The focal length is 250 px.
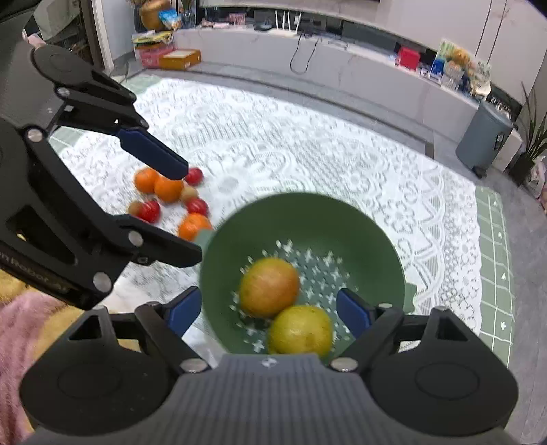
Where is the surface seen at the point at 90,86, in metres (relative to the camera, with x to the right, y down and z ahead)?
(-0.108, -0.086, 0.107)

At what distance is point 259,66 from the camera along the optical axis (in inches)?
63.77

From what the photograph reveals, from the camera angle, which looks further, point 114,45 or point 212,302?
point 114,45

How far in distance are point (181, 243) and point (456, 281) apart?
1.258ft

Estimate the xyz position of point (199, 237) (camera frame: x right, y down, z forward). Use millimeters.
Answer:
(-68, 7, 241)

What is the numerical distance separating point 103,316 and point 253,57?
6.503 feet

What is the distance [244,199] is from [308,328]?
22.2 centimetres

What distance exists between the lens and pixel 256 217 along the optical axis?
0.283 metres

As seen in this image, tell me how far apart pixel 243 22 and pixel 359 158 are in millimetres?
1951

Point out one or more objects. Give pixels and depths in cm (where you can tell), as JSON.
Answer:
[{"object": "reddish-orange fruit", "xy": [268, 287], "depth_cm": 24.0}, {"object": "yellow-green fruit", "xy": [301, 334], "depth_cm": 21.4}, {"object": "lace cloth", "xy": [273, 136]}]

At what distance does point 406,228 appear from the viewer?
36.1 centimetres

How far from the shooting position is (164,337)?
2.75 inches

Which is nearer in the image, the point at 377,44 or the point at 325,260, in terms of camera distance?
the point at 325,260

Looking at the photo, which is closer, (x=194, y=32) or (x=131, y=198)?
(x=131, y=198)

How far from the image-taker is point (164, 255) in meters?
0.117

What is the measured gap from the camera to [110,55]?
1.856 m

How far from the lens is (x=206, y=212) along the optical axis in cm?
34.3

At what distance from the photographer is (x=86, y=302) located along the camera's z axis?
0.073 metres
